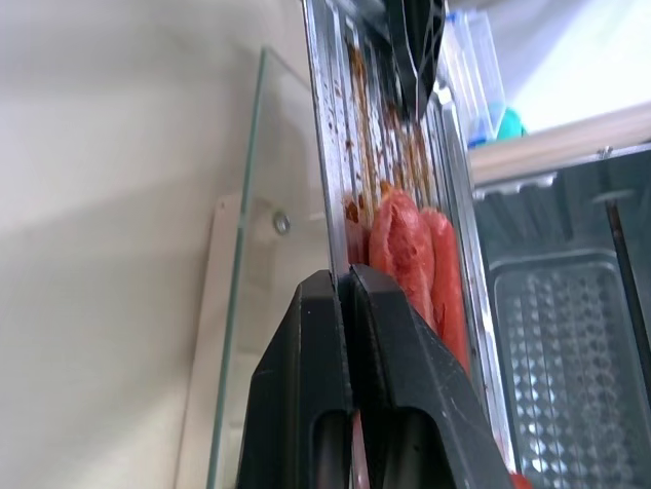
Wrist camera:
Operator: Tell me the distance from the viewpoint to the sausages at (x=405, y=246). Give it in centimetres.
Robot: 11.5
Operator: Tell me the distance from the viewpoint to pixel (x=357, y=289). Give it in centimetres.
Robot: 8.1
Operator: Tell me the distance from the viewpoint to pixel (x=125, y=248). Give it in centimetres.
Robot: 16.1
